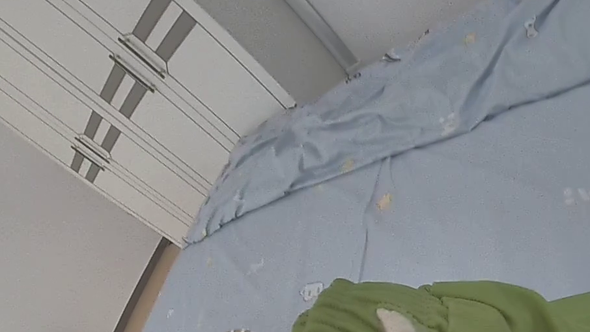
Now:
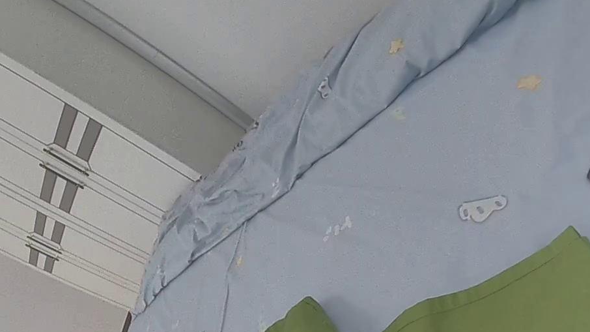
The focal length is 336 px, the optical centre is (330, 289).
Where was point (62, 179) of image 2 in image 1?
[131, 77]
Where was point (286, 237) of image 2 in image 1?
[480, 186]
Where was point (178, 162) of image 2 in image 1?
[273, 82]
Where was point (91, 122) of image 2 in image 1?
[183, 16]
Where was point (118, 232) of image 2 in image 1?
[180, 151]
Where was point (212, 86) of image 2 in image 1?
[321, 13]
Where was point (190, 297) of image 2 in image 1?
[286, 235]
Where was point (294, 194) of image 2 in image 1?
[482, 136]
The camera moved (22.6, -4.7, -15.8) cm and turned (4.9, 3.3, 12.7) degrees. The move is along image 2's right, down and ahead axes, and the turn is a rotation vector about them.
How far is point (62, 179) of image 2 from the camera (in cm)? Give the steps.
Match in image 1: (131, 77)
Lens distortion: too large to triangulate
Depth by eye ~ 130.4 cm
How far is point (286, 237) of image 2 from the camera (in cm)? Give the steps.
Match in image 1: (480, 186)
Lens distortion: too large to triangulate
Depth by eye ~ 60.3 cm
